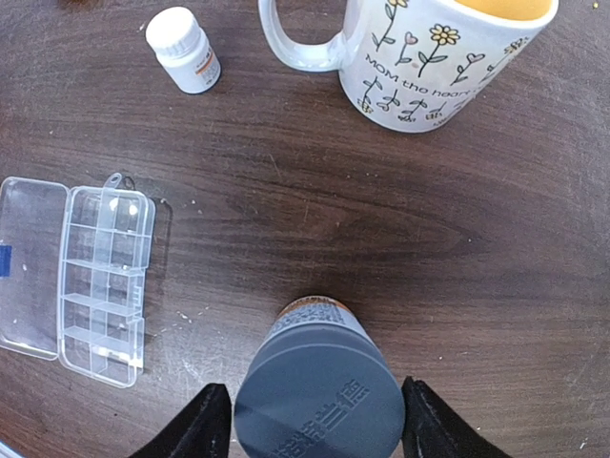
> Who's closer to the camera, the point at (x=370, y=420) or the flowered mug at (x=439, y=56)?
point at (x=370, y=420)
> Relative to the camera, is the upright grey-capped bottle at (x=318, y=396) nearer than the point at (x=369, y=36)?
yes
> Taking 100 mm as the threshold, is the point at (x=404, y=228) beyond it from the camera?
yes
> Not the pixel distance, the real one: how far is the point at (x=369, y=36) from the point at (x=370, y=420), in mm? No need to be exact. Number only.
147
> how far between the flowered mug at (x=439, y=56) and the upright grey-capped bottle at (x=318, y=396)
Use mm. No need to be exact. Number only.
128
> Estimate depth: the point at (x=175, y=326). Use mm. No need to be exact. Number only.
189
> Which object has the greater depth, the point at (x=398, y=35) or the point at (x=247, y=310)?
point at (x=247, y=310)
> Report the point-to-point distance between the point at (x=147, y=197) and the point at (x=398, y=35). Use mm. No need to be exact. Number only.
175
